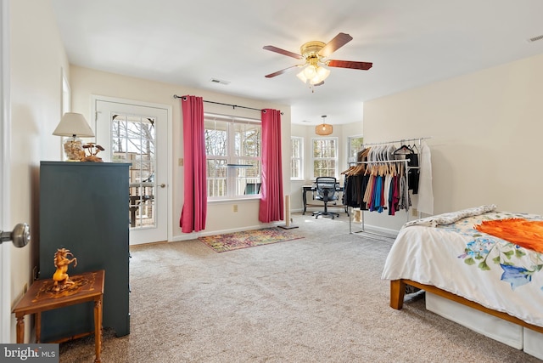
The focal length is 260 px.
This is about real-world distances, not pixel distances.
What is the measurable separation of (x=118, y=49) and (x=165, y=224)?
8.18 ft

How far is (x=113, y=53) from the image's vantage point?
123 inches

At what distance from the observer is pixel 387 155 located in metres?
4.15

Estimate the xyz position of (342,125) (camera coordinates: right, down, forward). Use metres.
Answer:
(2.09, -1.65, 7.73)

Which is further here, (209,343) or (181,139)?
(181,139)

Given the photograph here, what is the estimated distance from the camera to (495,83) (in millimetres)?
3443

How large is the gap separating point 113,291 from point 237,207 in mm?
3229

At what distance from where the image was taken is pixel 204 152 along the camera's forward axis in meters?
4.36

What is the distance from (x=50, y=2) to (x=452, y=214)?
3.94 metres

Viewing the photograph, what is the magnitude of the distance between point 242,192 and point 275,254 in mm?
1825

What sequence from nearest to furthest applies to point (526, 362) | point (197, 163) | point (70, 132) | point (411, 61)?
point (526, 362)
point (70, 132)
point (411, 61)
point (197, 163)

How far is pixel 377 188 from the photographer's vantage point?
4020mm

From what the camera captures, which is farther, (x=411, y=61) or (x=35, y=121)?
(x=411, y=61)

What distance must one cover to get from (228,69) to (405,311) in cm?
339

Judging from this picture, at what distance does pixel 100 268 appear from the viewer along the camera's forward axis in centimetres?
171

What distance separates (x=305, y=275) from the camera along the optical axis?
9.24ft

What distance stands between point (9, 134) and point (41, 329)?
118 cm

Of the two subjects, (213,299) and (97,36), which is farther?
(97,36)

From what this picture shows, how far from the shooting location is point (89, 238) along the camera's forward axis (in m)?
1.69

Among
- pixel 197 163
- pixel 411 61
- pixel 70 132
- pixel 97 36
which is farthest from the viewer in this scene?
pixel 197 163

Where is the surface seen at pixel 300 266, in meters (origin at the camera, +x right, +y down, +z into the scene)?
(0.35, 1.00, 3.10)

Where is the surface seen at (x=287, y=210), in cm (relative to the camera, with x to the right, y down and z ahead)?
(32, 58, 529)

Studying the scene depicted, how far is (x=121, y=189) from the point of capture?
5.76 feet
